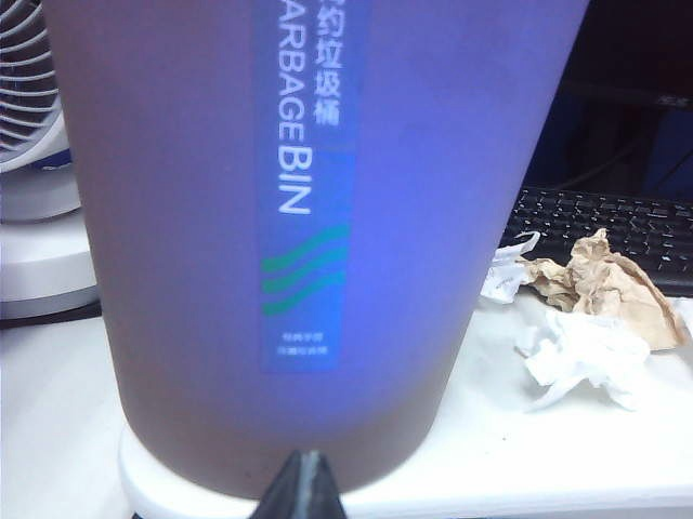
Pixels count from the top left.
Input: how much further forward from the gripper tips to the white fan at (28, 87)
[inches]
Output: 9.7
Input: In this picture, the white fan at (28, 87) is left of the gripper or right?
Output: left
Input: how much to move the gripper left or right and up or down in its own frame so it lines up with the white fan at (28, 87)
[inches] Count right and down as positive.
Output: (-7.5, -1.1)
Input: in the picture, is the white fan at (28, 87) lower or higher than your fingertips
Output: higher
